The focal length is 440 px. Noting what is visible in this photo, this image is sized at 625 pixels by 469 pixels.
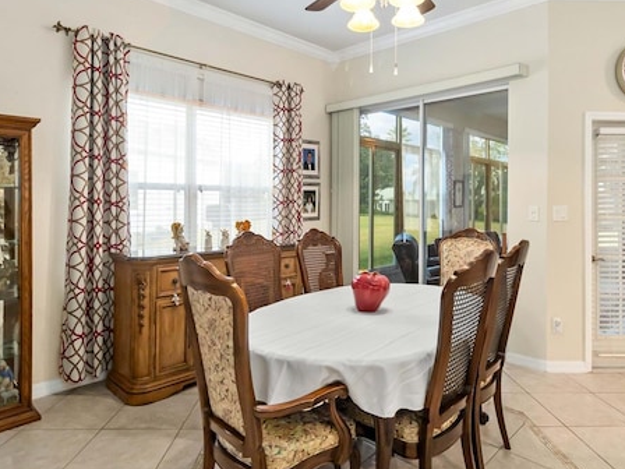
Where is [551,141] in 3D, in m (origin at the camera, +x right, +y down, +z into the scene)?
(1.85, -0.71, 3.32)

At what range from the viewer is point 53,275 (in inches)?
119

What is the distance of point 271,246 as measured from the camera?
2781mm

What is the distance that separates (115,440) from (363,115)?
144 inches

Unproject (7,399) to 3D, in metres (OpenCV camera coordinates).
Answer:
(-1.78, 0.97, 2.66)

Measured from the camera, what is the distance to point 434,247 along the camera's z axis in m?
4.24

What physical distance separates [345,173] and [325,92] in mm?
912

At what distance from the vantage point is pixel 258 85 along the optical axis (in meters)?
4.12

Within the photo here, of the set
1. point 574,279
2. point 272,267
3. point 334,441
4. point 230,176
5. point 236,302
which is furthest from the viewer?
point 230,176

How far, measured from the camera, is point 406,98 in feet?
13.7

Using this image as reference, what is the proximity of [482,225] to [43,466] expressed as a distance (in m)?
3.50

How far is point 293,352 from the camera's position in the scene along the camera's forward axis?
161 centimetres

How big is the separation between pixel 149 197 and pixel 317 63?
2.37 m

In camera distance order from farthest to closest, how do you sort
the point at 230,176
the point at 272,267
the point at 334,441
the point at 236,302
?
the point at 230,176, the point at 272,267, the point at 334,441, the point at 236,302

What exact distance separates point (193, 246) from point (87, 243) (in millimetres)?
850

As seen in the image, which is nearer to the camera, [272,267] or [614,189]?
[272,267]

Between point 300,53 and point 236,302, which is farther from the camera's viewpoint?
point 300,53

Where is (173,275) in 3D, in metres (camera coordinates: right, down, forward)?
(-0.94, 0.28, 3.03)

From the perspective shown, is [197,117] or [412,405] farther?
[197,117]

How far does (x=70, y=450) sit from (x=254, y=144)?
2.74 metres

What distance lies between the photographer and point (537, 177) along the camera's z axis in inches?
133

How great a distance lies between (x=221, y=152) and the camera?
387 centimetres

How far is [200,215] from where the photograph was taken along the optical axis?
374cm
